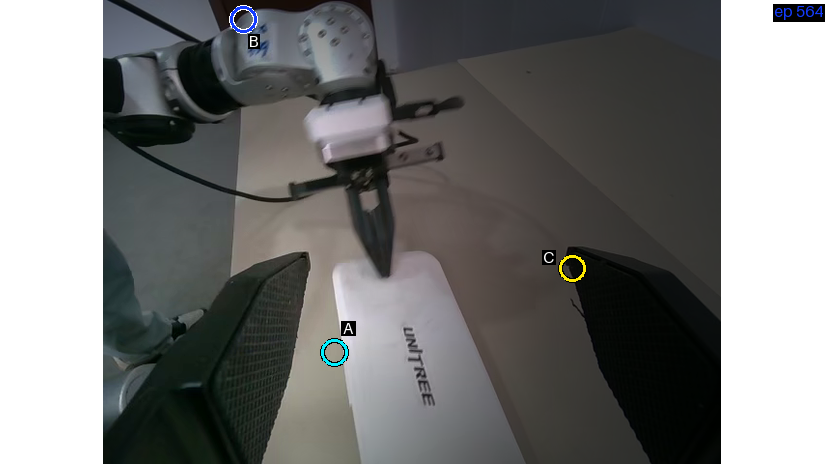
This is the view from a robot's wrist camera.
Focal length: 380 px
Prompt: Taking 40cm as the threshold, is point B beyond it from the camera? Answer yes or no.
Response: no

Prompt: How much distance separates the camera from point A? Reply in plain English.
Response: Roughly 28.7cm from the viewpoint.

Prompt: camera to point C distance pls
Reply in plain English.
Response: Depth: 10.0cm.

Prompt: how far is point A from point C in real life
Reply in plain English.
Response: Around 22.6cm.

